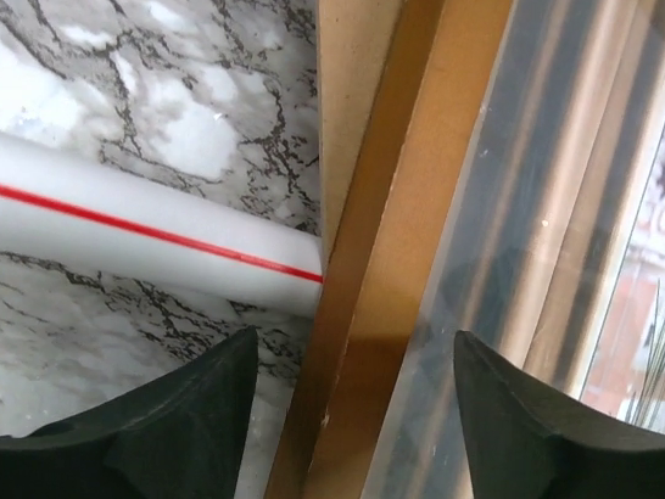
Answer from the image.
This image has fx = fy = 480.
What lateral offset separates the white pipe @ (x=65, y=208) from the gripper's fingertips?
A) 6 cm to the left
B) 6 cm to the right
A

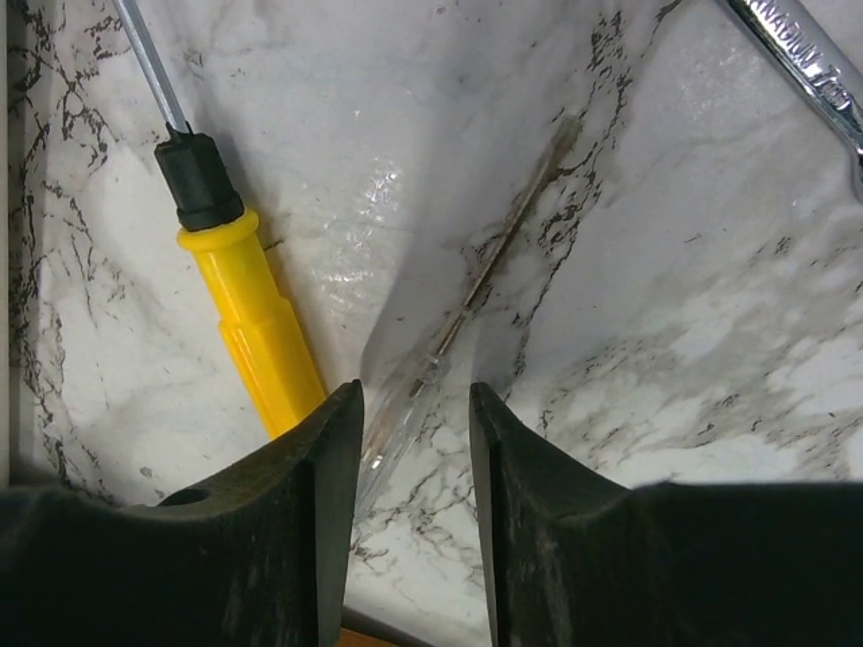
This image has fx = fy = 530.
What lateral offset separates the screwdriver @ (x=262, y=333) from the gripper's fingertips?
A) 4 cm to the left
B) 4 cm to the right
A

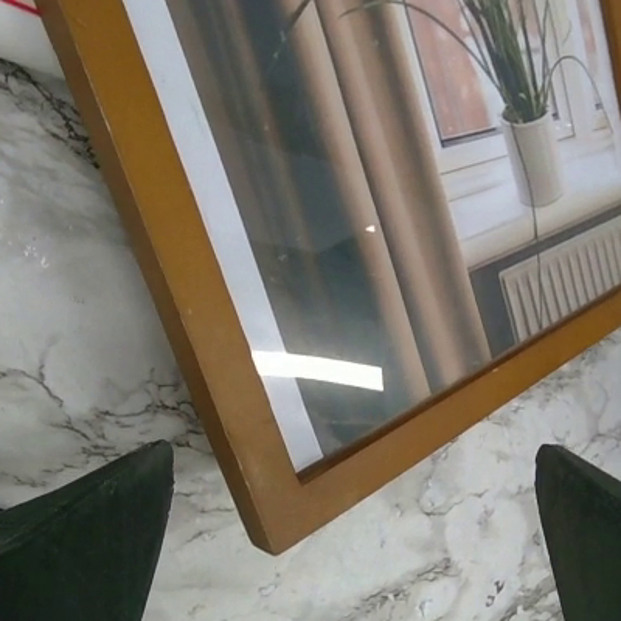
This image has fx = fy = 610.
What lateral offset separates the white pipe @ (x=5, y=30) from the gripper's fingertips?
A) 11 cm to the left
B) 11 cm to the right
A

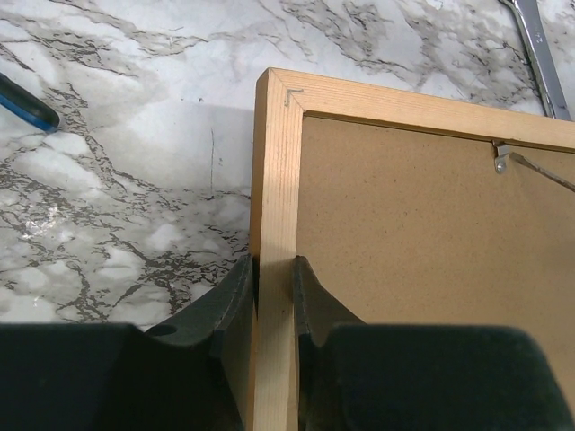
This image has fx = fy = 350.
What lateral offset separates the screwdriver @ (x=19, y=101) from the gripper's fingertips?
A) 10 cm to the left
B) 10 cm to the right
A

